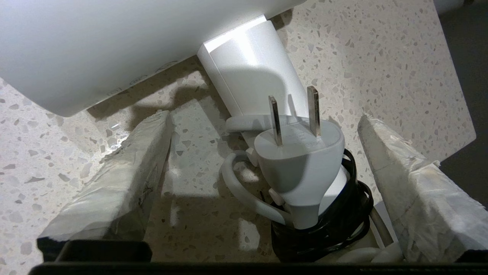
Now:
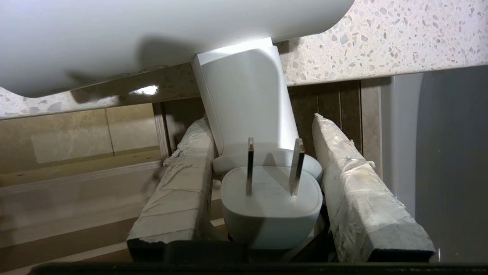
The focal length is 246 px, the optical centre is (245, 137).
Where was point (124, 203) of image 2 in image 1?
out of view
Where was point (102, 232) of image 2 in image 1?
out of view
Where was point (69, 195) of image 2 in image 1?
out of view
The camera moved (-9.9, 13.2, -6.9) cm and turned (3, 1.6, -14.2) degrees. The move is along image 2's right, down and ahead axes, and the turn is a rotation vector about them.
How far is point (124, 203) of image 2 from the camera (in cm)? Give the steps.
Match in image 1: out of view, so can't triangulate
Depth ≈ 65.5 cm
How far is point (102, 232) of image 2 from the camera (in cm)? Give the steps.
Match in image 1: out of view, so can't triangulate
Depth ≈ 63.4 cm
